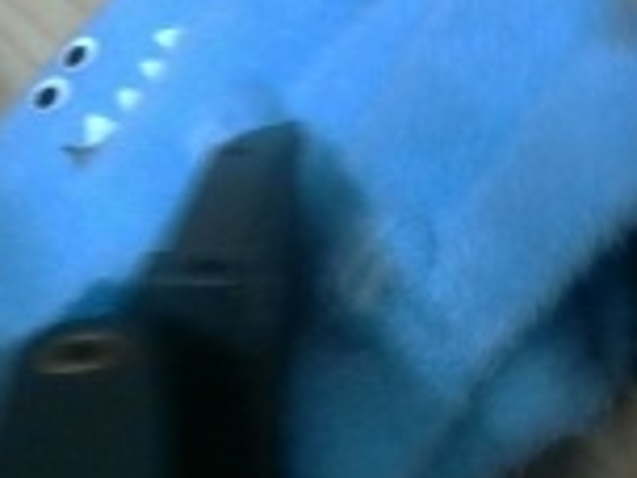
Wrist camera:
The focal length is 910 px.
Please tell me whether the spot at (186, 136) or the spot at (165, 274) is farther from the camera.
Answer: The spot at (186, 136)
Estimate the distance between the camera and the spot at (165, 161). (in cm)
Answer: 9.7 centimetres
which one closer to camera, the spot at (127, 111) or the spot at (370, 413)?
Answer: The spot at (370, 413)
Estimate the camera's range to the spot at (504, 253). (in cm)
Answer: 7.8 centimetres
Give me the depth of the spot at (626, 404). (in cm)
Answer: 10.3 centimetres
